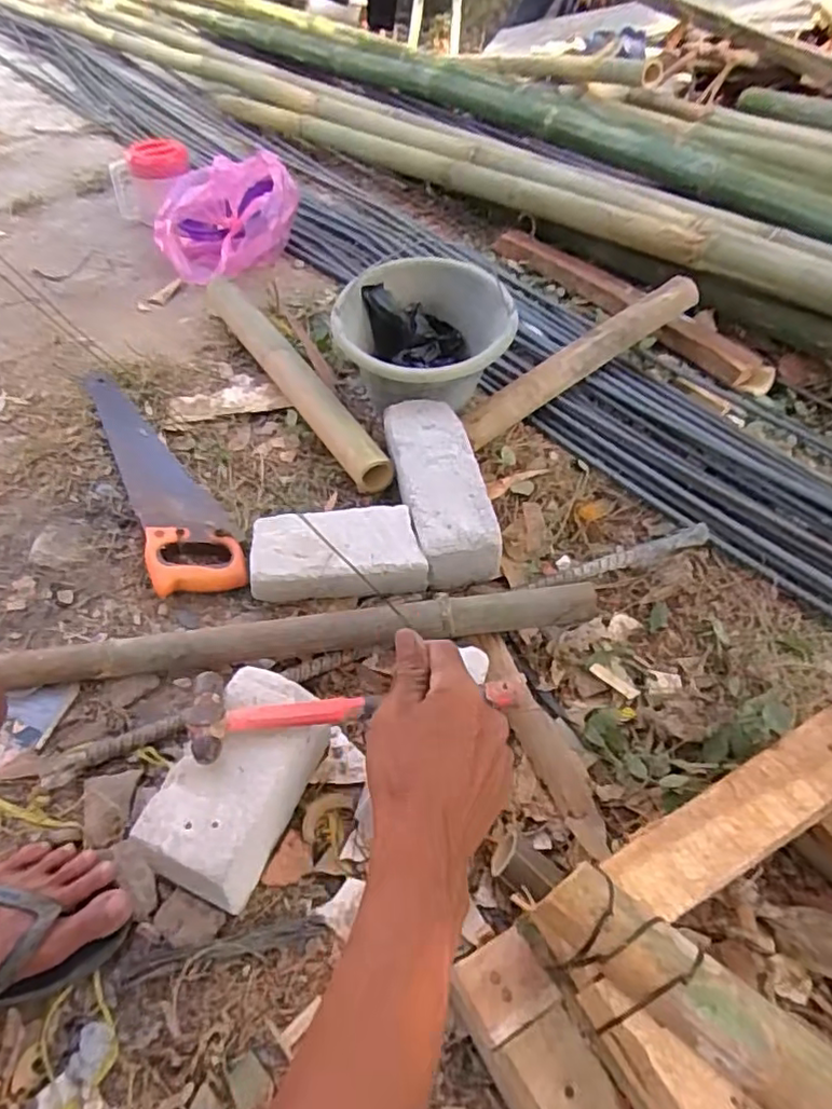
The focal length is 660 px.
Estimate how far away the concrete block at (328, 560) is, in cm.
83.5
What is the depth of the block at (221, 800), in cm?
64.0
